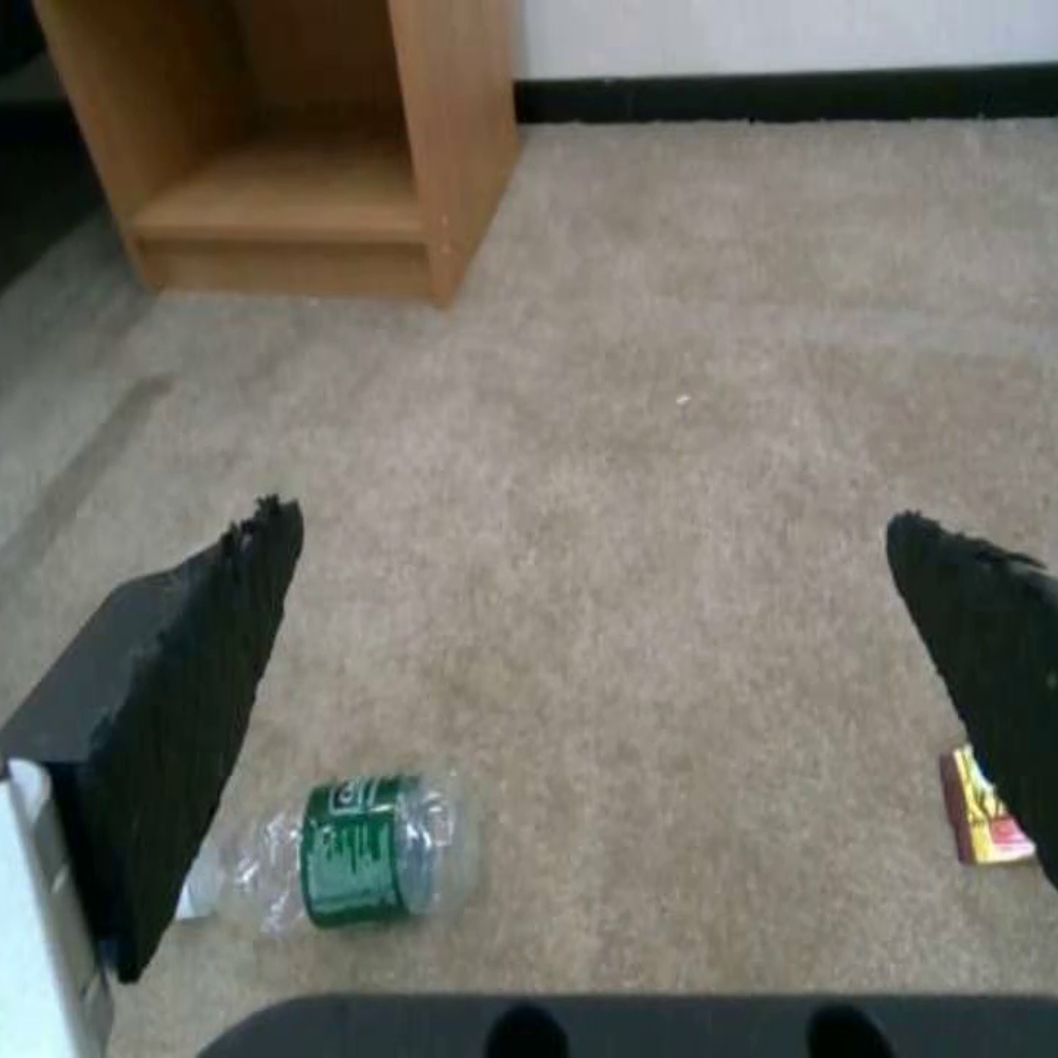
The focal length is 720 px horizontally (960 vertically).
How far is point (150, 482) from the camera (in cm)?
64.4
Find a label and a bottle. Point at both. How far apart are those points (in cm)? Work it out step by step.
Label: at (351, 886), depth ~ 36.3 cm
Bottle: at (375, 847), depth ~ 36.4 cm
Offset in the image plane ~ 1.9 cm
Depth offset = 36.4 - 36.3 = 0.1 cm
Straight-line distance = sqrt(offset in the image plane**2 + depth offset**2) = sqrt(1.9**2 + 0.1**2) = 1.9 cm
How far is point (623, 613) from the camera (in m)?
0.504
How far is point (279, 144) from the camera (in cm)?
90.4
